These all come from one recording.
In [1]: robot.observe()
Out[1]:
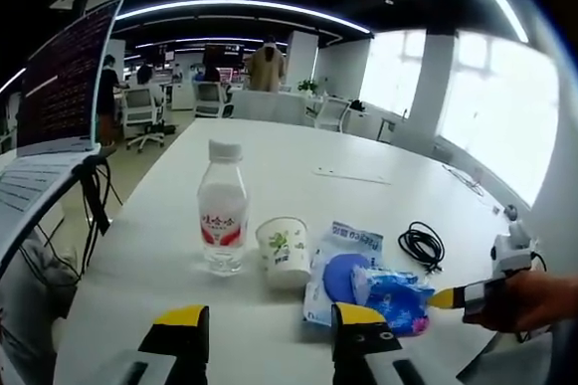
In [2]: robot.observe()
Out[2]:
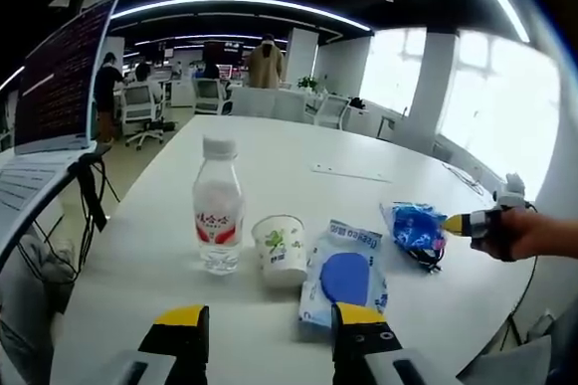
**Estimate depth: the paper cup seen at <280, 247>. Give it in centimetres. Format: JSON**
{"result_cm": 24.3}

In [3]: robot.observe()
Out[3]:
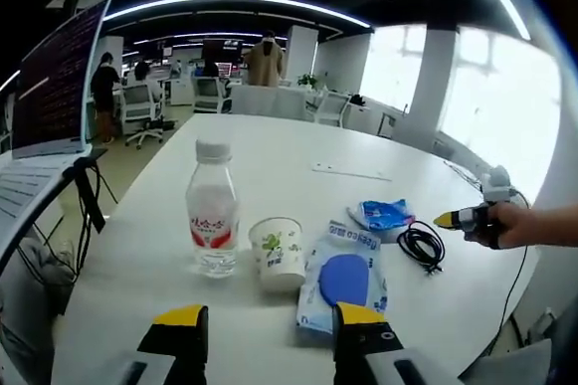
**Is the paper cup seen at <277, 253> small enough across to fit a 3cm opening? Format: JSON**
{"result": false}

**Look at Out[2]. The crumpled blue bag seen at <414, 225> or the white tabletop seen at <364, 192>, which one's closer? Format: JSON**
{"result": "crumpled blue bag"}

